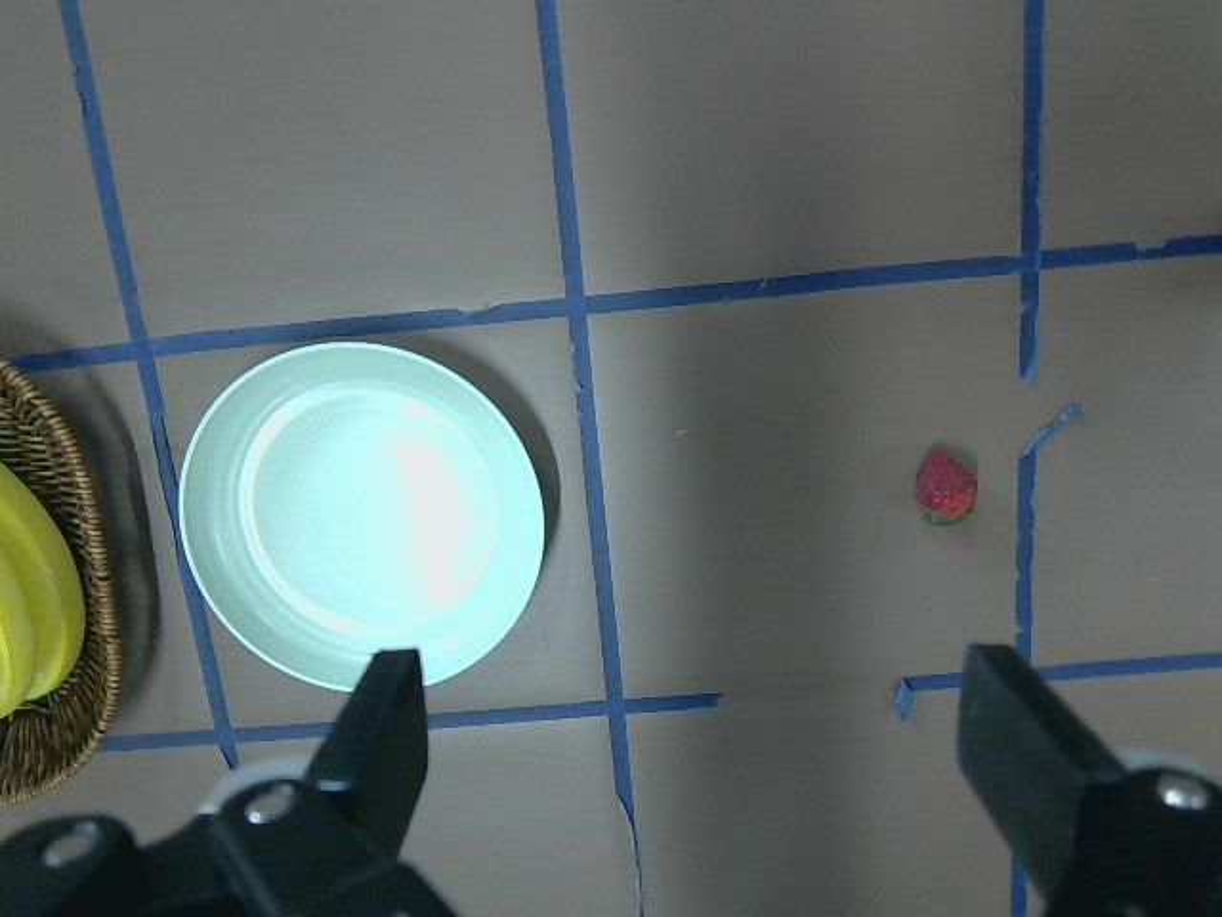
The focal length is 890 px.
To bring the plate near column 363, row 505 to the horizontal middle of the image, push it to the right.
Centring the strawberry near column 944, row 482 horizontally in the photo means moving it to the left.
